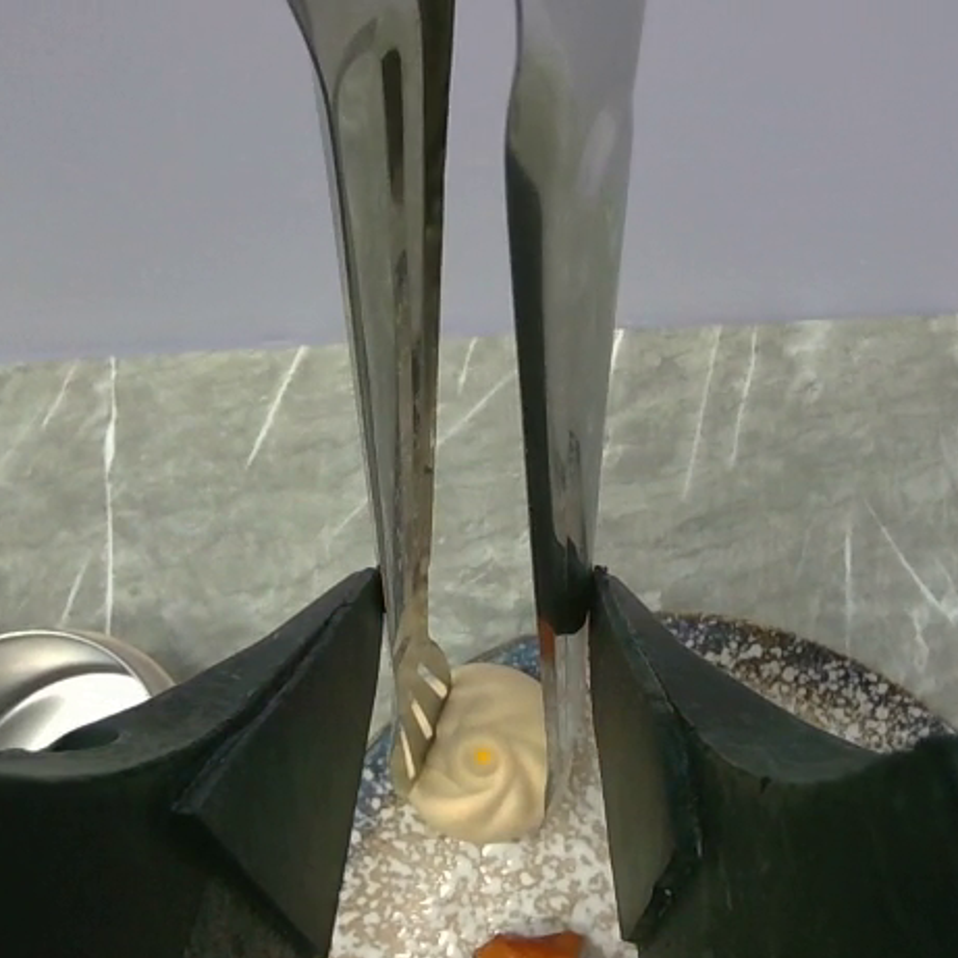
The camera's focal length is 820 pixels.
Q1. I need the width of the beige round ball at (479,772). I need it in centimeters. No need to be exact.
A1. Maybe 4 cm.

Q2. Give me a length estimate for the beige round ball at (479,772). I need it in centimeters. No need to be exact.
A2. Roughly 6 cm at its longest.

